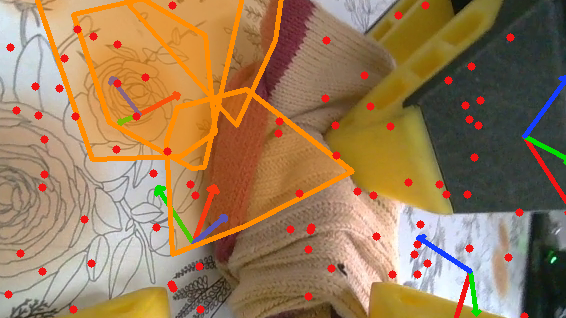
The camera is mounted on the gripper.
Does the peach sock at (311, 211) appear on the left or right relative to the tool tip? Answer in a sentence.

Measured against the claw, the peach sock at (311, 211) lies right.

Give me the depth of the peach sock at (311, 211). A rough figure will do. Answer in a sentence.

From the viewpoint of this photo, the peach sock at (311, 211) is 0.10 meters away.

